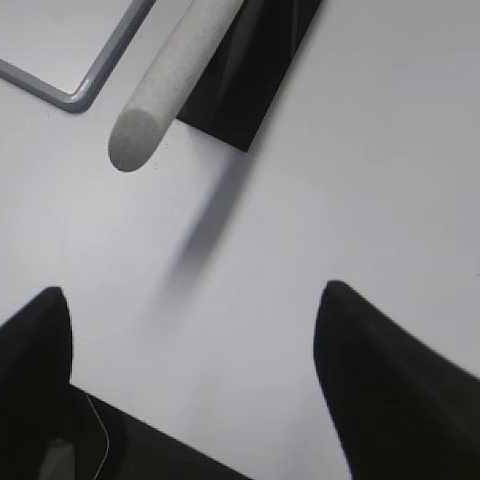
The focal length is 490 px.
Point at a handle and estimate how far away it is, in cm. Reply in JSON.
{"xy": [183, 59], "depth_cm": 18.4}
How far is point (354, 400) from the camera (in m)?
0.100
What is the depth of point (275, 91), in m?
0.343
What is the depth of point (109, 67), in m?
0.340
